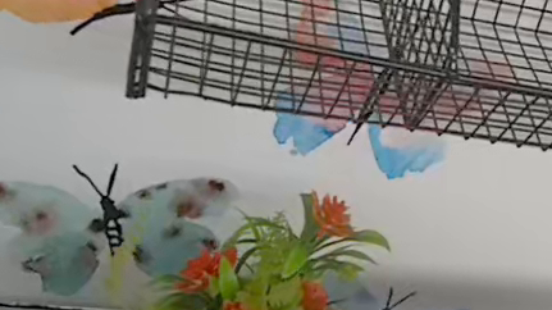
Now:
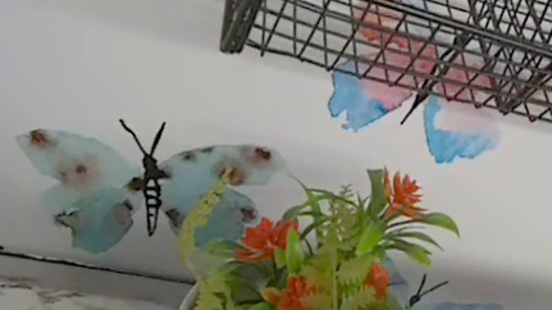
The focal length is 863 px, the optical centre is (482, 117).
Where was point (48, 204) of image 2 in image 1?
[14, 252]
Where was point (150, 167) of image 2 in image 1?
[108, 208]
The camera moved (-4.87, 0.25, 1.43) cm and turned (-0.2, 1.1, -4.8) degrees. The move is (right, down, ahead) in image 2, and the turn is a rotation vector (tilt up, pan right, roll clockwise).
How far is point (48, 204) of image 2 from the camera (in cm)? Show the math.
In image 1: (14, 252)
Lens distortion: small, but non-square pixels can throw off triangulation
Depth by eye ≈ 53.9 cm
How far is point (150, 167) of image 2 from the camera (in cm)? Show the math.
In image 1: (108, 208)
Lens distortion: small, but non-square pixels can throw off triangulation
Depth by eye ≈ 53.5 cm
